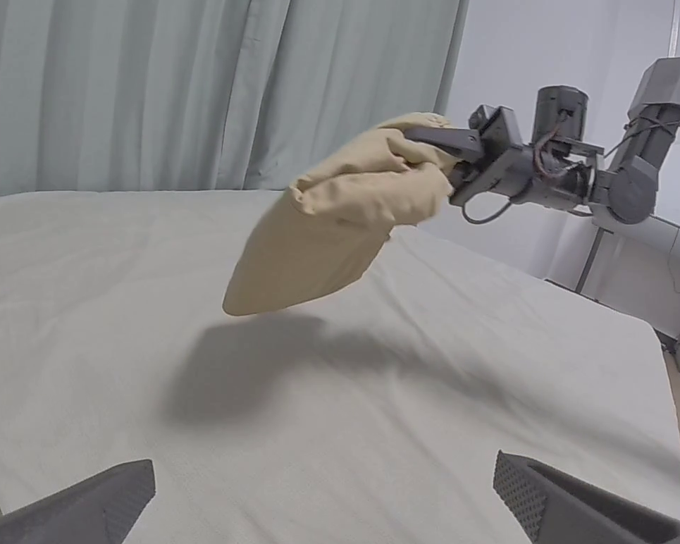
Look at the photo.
(1) Are the camera and the spot at (x=253, y=388) separated by more than 20 centimetres? True or false?
Solution: True.
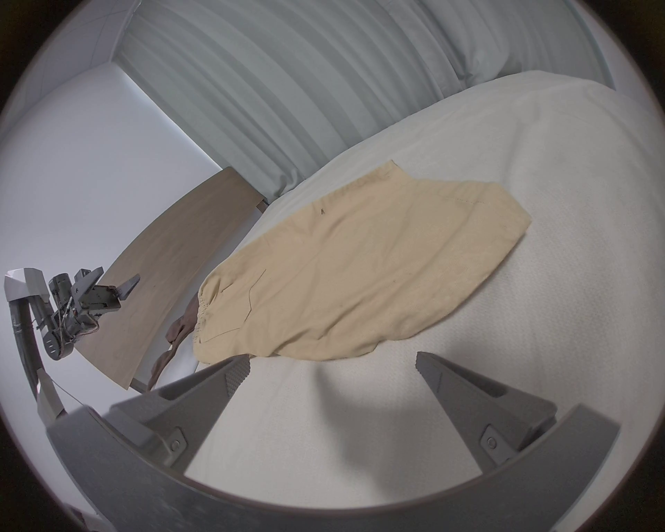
(2) Are the camera and the spot at (x=222, y=389) separated by more than 2.5 centimetres? True or false?
Solution: True.
